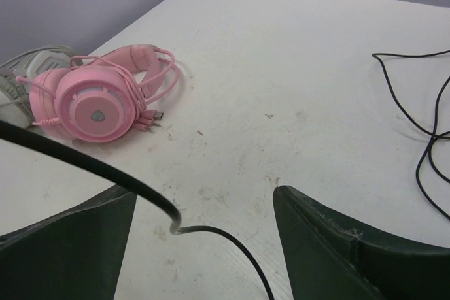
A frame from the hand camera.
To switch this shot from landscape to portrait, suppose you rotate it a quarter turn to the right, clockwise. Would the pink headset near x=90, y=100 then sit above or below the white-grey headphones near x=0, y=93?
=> below
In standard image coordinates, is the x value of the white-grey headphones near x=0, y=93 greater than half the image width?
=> no
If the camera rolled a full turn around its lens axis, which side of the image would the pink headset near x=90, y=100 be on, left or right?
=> left
